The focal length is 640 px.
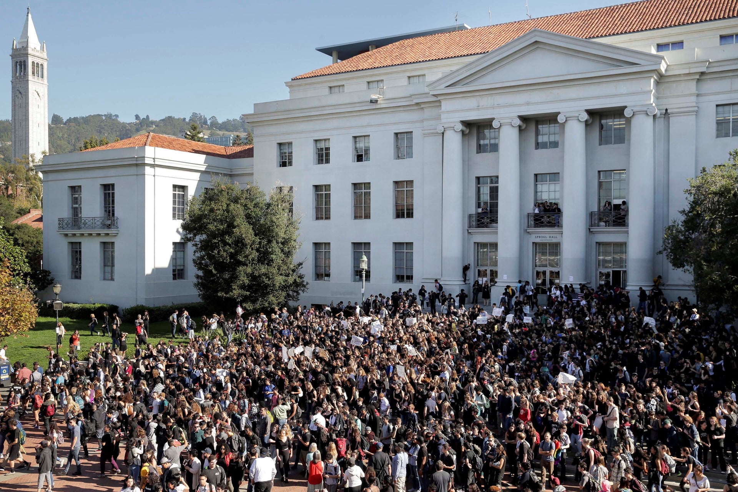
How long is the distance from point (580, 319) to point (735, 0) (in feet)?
76.0

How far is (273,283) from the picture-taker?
34.2 metres

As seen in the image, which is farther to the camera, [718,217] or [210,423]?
[718,217]

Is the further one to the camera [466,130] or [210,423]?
[466,130]

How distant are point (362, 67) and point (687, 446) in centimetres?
3708

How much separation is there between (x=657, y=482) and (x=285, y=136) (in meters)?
35.1

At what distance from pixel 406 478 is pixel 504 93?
26028 millimetres

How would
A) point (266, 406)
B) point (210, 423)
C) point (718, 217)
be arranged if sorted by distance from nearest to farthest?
point (210, 423), point (266, 406), point (718, 217)

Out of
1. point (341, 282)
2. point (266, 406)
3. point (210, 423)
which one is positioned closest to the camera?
point (210, 423)

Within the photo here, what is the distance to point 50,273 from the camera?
4453 cm

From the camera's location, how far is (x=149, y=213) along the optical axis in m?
40.8

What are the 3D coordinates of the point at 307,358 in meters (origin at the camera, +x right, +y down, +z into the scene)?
(-2.07, 3.78, 21.48)

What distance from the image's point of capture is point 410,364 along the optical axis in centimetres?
2027

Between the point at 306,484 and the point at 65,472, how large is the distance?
639 centimetres

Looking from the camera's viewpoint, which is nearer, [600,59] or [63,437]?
[63,437]

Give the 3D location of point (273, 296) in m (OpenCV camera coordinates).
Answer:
(-5.14, 2.69, 34.31)

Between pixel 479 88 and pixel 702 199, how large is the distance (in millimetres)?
13896

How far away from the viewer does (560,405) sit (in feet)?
49.5

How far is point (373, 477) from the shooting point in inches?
466

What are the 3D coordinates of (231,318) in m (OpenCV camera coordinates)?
(-7.72, 4.08, 36.06)

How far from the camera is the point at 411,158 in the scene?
39250 mm

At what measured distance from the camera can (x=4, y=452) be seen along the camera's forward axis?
1727 cm

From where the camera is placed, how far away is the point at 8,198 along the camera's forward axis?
260 ft
